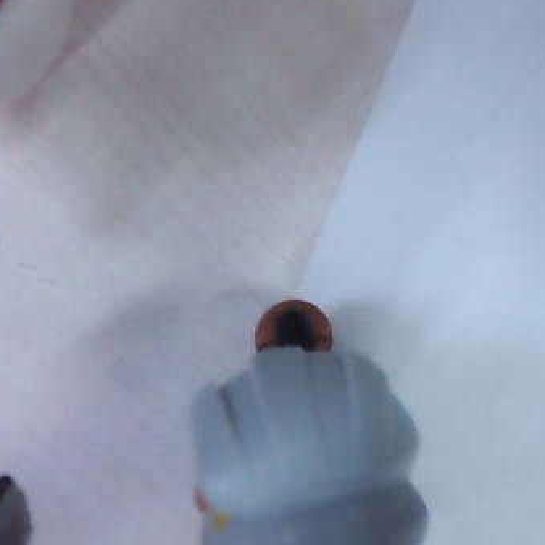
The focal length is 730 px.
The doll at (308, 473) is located 5 mm from the end effector's fingertips.
